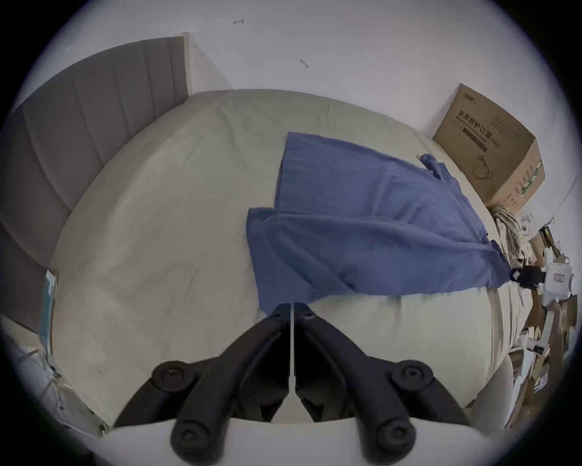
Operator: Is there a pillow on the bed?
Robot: No, there isn't one in view.
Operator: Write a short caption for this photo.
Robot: A robot gripper reaches over a bed where a partly folded piece of blue fabric is lying.
Operator: How far apart are the point at (405,310) and the blue cloth at (361,239) in real space, point to point?
Robot: about 11 cm
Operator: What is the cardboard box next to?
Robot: The cardboard box is next to the bed, by its right-hand edge near the wall.
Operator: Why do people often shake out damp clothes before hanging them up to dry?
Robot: Shaking them out loosens creases, so they dry smoother and need less ironing.
